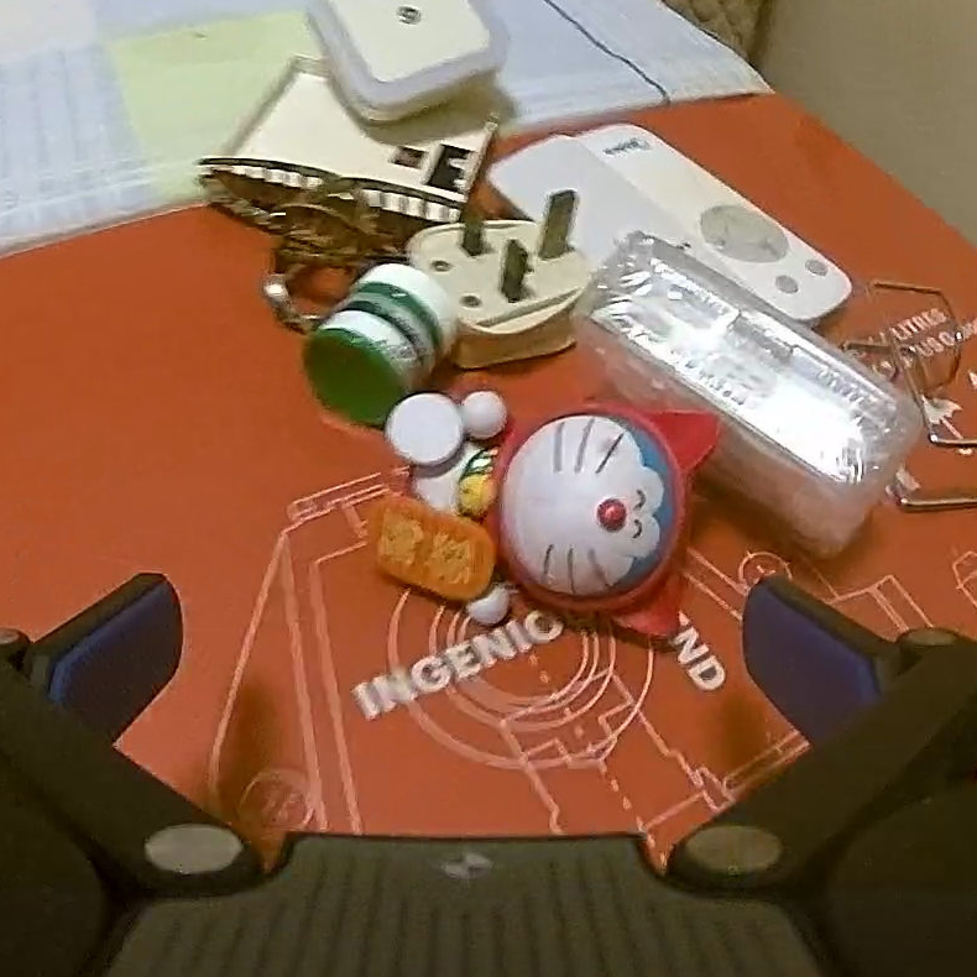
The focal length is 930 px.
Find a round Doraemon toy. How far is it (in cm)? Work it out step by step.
Pixel: (588, 487)
Edge pixels: (494, 488), (685, 526)
Size in pixels = sqrt((685 - 494)**2 + (526 - 488)**2) = 195 px
Real size ~ 4.1 cm
Depth = focal length * real size / size in pixels = 930 * 4.1 / 195 = 19.6 cm
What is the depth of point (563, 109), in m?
0.373
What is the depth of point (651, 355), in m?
0.210
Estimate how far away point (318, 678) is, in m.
0.194
